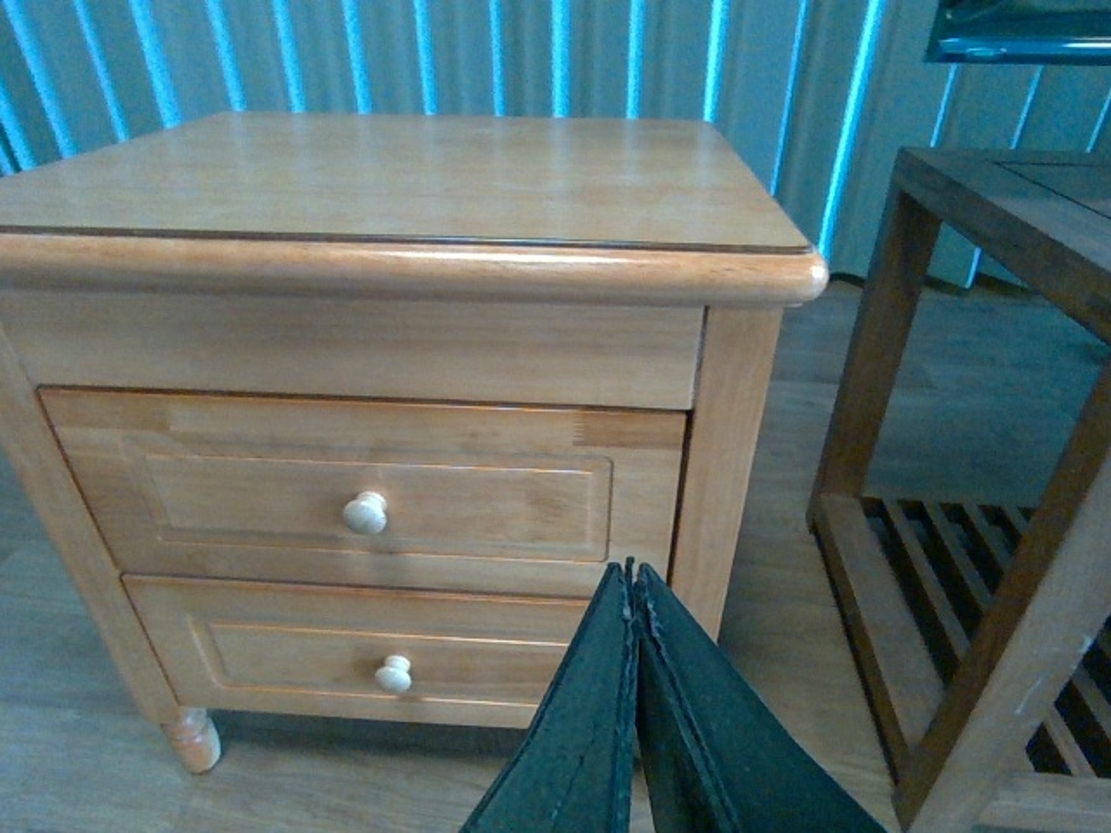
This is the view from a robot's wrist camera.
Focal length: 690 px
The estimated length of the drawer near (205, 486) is 368 mm.
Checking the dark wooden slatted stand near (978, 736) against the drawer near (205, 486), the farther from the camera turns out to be the dark wooden slatted stand.
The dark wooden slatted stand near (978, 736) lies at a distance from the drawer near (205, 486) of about 555 mm.
